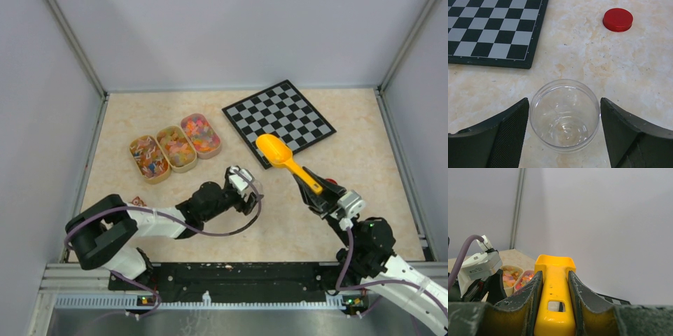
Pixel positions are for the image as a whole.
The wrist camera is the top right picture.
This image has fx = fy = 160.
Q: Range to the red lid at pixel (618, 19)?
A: Roughly 13.3 inches.
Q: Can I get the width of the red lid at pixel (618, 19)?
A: I'd put it at 2.5 inches.
